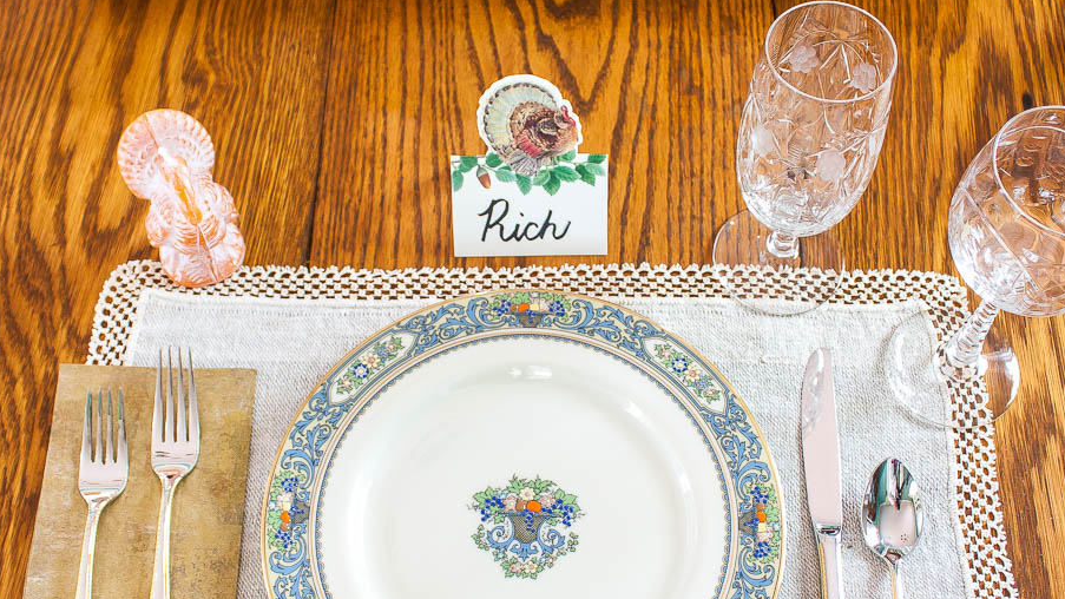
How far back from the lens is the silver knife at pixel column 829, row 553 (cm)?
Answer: 61.1
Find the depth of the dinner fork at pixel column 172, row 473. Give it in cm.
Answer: 62.5
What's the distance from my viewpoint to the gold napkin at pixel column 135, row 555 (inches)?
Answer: 24.1
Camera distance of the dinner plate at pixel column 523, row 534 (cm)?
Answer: 61.3
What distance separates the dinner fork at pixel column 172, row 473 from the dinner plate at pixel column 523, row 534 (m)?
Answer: 0.192
